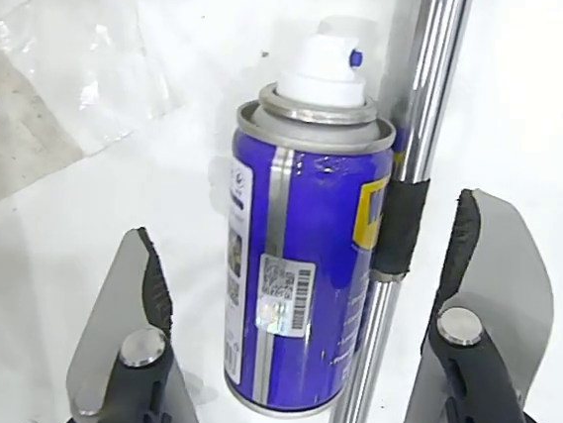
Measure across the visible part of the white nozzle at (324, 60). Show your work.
Actual size ≈ 1.8 cm
Edges: (319, 105), (327, 35)
Size in pixels = √((327 − 319)² + (105 − 35)²) = 70 px
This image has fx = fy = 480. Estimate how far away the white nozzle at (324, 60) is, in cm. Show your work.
Depth = focal length × actual size / size in pixels = 480 × 1.8 / 70 = 12.3 cm
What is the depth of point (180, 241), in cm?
17.7
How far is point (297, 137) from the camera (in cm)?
12.0
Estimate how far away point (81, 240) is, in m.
0.178
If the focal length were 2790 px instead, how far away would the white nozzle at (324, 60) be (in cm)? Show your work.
Depth = focal length × actual size / size in pixels = 2790 × 1.8 / 70 = 71.7 cm
